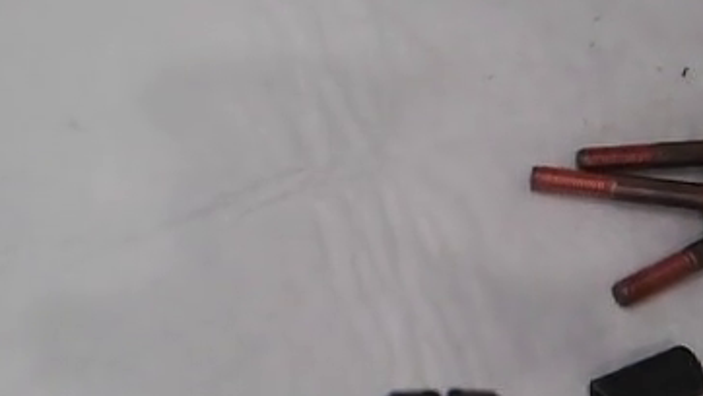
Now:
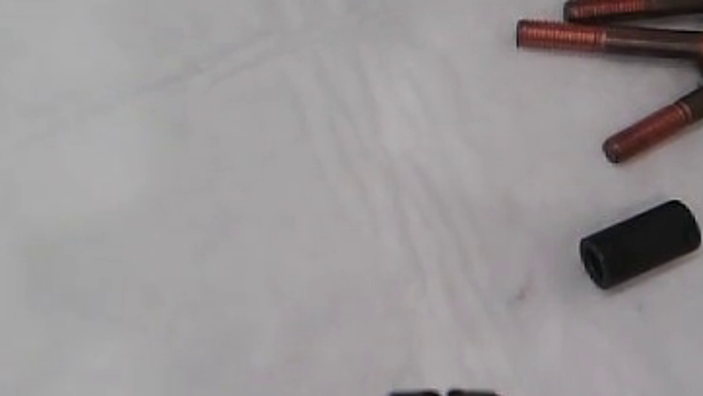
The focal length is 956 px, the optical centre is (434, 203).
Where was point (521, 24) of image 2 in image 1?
[535, 170]
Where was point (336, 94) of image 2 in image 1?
[358, 230]
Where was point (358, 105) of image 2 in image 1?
[378, 242]
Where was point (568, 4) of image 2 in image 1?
[580, 153]
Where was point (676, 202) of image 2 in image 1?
[682, 348]
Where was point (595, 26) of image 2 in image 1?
[605, 174]
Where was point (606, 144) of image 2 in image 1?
[615, 288]
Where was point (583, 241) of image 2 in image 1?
[592, 383]
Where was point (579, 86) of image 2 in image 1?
[590, 230]
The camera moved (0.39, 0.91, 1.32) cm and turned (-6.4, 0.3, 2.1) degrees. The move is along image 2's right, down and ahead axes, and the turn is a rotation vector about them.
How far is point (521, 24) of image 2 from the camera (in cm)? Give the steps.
Match in image 1: (535, 170)
Lens distortion: small
Without the rotation = (535, 170) rotated by (6.4, -0.3, -2.1) degrees = (528, 59)
Disparity in y = 59 − 24 = 35 px
Pixels from centre = 59 − 203 = -144 px
Depth = (focal length × move down − pixels from centre × move ahead) / disparity = (956 × 0.91 − (-144) × 1.32) / 35 = (869.96 − (-190.08)) / 35 = 1060.04 / 35 = 30.3 cm
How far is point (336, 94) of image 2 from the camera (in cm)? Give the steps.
Match in image 1: (358, 230)
Lens distortion: small
Without the rotation = (358, 230) rotated by (6.4, -0.3, -2.1) degrees = (352, 126)
Disparity in y = 126 − 94 = 32 px
Pixels from centre = 126 − 203 = -77 px
Depth = (focal length × move down − pixels from centre × move ahead) / disparity = (956 × 0.91 − (-77) × 1.32) / 32 = (869.96 − (-101.64)) / 32 = 971.6 / 32 = 30.4 cm
